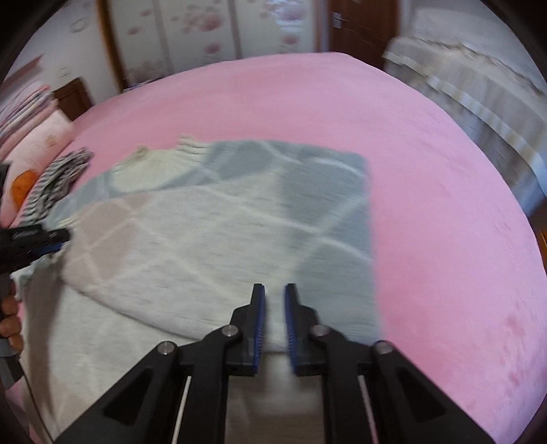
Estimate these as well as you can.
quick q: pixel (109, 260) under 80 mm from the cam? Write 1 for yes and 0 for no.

0

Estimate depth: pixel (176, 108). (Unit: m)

0.418

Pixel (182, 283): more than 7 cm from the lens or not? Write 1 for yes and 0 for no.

1

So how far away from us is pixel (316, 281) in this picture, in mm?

132

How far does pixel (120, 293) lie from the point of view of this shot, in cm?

13.3

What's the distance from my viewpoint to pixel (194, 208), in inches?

7.2

